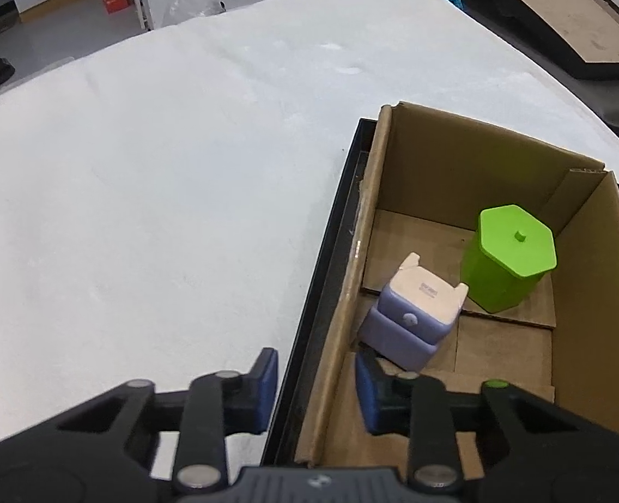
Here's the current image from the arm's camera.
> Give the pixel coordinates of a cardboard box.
column 590, row 290
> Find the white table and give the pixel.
column 133, row 203
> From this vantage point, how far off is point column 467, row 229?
27.7 cm
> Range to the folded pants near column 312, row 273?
I can't spot any folded pants.
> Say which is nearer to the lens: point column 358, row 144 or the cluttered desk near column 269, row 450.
I can't find the cluttered desk in this picture.
